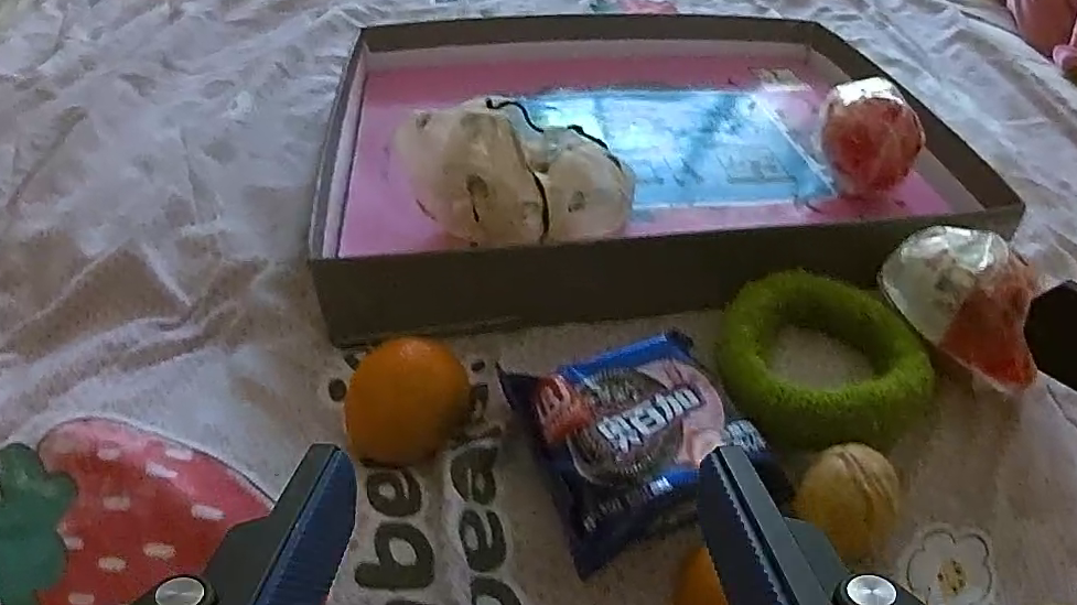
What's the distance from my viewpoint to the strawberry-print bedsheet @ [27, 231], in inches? 10.2 inches
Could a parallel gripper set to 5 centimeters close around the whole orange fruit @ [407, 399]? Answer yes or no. yes
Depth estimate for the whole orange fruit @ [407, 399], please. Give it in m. 0.185 meters
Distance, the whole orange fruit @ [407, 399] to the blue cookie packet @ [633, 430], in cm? 6.2 centimeters
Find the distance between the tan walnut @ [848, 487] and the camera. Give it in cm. 16.3 centimeters
